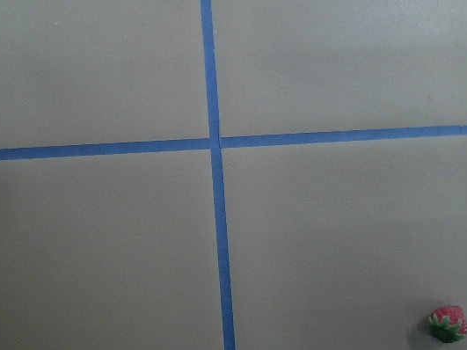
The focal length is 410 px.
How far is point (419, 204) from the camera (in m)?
0.379
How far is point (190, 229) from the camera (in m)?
0.362
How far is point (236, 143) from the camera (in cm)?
36.8
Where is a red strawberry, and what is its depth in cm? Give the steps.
Position in the image: (447, 320)
Edges: (447, 306), (450, 342)
Span in pixels = √((450 − 447)² + (342 − 306)²) = 36 px
Physical span ≈ 3.1 cm
Distance = focal length × physical span / span in pixels = 410 × 3.1 / 36 = 35.3 cm
